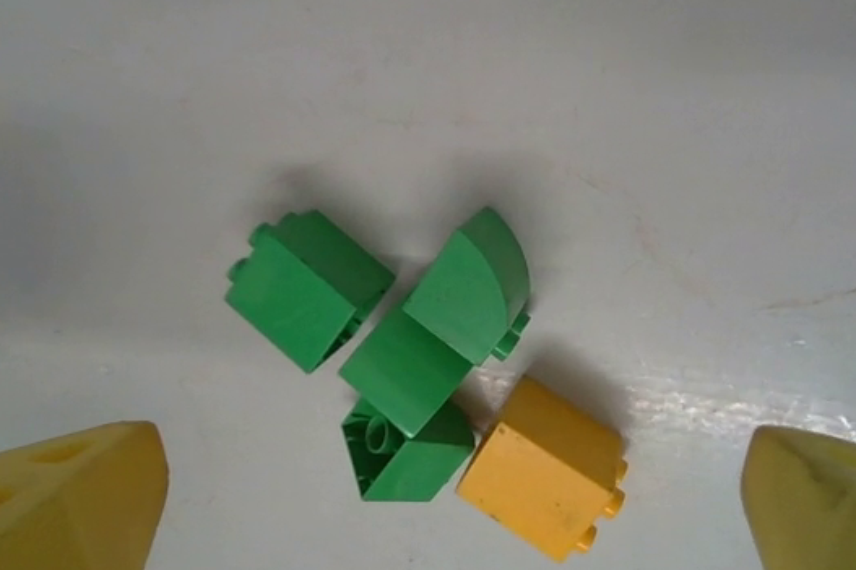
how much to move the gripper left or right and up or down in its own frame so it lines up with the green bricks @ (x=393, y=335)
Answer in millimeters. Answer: Left by 19 millimeters, down by 47 millimeters
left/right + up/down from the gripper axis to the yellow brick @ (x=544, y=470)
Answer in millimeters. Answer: Right by 27 millimeters, down by 74 millimeters
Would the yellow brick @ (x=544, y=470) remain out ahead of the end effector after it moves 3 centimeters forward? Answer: Yes
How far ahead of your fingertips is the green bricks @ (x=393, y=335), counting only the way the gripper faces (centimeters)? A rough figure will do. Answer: About 9 centimeters
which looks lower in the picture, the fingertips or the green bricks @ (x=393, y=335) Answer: The fingertips
